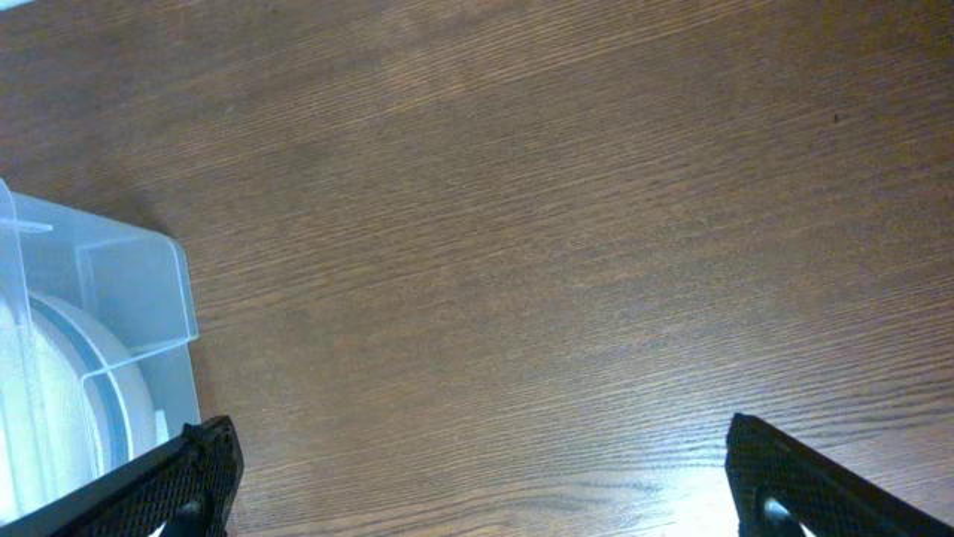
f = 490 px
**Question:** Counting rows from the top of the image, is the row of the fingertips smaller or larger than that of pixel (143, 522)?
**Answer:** smaller

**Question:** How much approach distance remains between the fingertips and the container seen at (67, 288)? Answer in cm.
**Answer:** 21.4 cm

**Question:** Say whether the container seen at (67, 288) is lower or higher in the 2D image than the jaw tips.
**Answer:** higher

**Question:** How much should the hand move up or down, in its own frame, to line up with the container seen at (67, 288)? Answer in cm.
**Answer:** down 7.6 cm

